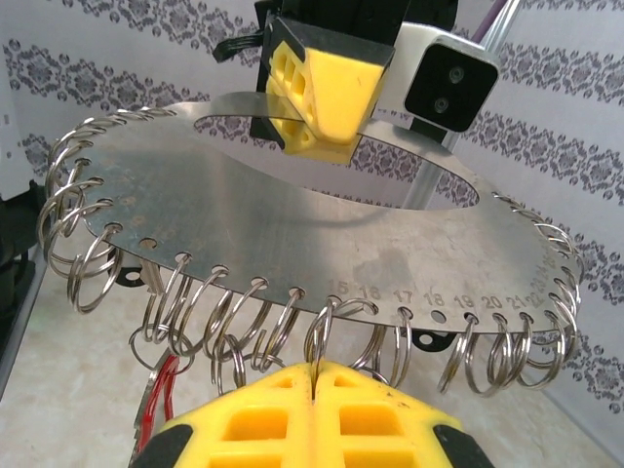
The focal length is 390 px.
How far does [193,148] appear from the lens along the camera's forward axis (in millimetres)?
127

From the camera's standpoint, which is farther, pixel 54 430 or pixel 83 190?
pixel 54 430

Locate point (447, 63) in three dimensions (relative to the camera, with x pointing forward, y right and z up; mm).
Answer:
(206, 73, 94)

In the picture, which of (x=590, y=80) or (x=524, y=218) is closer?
(x=524, y=218)

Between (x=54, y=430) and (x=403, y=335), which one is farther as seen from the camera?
(x=54, y=430)

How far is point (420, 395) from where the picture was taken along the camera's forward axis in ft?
1.68

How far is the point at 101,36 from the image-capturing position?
0.57 meters

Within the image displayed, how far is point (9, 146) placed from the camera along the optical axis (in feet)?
1.10

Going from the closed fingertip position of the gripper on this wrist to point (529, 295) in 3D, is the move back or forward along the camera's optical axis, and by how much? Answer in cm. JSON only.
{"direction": "forward", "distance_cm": 2.0}

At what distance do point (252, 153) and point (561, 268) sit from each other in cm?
68.1

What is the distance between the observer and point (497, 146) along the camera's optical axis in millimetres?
791

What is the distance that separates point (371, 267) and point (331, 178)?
0.76 m

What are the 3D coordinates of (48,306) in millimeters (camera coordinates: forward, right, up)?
(439, -305, -79)

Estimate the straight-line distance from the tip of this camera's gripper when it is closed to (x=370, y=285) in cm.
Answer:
2.8

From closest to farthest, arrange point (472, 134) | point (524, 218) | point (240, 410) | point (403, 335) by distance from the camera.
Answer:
point (240, 410)
point (403, 335)
point (524, 218)
point (472, 134)

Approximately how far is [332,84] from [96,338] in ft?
1.32

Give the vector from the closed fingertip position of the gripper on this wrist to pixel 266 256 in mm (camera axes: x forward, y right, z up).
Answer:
(5, -12, 31)

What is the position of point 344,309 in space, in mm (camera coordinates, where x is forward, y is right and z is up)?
(92, 8, -17)

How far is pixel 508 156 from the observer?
0.77m

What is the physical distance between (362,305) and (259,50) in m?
0.68

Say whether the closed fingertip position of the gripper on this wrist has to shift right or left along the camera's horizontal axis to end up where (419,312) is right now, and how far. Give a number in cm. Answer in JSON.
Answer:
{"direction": "right", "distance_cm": 2.6}

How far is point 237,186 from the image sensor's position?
11.7 centimetres

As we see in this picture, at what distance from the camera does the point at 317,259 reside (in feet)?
0.33

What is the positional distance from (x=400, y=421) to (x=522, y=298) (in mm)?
66

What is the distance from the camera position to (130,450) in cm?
32.7

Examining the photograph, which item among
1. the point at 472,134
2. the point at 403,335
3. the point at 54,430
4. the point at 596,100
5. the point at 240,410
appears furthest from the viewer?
the point at 472,134

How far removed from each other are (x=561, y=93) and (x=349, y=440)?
2.697 ft
